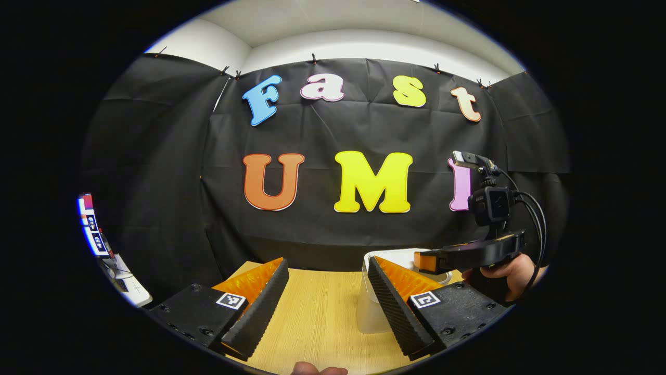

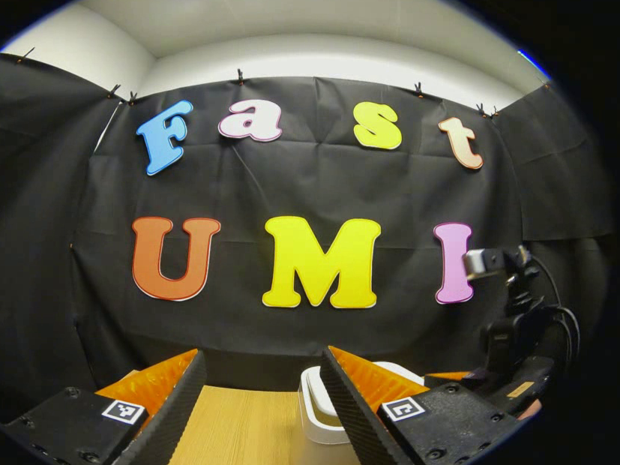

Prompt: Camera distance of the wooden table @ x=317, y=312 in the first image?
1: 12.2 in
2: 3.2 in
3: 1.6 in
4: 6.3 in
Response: 1

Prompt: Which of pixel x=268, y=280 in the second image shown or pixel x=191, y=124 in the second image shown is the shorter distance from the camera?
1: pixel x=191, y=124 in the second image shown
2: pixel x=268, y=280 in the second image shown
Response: 2

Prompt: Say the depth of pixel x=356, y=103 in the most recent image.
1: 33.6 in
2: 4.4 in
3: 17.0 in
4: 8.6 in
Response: 1

